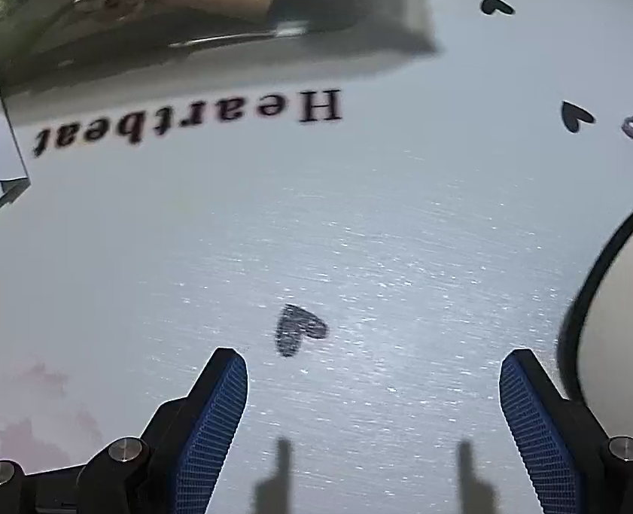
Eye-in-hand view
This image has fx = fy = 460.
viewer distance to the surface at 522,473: 181 millimetres.
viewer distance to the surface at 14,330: 231 millimetres.
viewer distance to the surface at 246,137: 265 millimetres.
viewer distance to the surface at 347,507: 185 millimetres.
